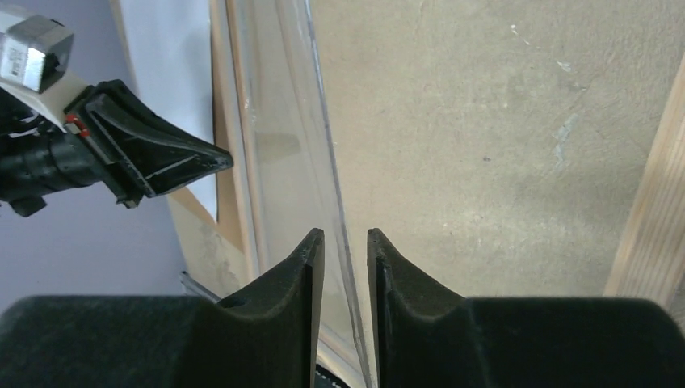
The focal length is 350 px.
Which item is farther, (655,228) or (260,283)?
(655,228)

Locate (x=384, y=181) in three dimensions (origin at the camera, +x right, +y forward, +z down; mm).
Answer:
(24, 233, -12)

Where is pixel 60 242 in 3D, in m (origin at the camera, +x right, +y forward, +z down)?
(-0.498, 0.597, 0.074)

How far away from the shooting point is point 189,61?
39.9cm

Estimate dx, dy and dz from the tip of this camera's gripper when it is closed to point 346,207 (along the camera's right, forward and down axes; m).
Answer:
(-0.001, 0.121, -0.010)

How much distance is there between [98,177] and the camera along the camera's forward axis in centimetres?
30.5

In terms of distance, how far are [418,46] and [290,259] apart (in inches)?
5.48

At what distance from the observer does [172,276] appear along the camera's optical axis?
724mm

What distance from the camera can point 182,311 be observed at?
0.034 meters

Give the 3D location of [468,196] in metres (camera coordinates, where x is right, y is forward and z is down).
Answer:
(0.065, 0.191, -0.002)

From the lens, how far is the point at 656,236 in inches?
5.33

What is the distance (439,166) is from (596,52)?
0.088m

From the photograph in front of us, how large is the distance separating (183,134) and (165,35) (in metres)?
0.187

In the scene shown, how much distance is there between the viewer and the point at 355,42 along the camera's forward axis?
0.218 metres

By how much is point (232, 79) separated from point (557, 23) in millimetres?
285

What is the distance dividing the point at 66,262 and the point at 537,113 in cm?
74.6

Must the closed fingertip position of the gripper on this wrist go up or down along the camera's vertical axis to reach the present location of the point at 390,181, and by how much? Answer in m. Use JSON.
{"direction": "up", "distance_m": 0.027}

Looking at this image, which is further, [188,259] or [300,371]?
[188,259]

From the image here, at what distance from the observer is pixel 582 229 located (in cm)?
15.4

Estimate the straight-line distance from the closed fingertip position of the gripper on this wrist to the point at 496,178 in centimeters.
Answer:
8.4

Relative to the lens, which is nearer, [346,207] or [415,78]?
[415,78]

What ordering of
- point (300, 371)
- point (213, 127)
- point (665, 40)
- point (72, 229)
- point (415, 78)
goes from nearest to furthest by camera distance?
point (300, 371), point (665, 40), point (415, 78), point (213, 127), point (72, 229)

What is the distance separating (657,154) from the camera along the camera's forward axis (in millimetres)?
128

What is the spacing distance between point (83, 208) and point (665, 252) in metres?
0.763

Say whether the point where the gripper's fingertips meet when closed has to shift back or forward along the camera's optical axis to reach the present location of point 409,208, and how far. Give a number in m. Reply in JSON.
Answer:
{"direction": "forward", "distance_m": 0.075}

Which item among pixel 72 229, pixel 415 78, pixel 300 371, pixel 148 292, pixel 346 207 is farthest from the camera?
pixel 148 292

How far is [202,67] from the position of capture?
14.93 inches
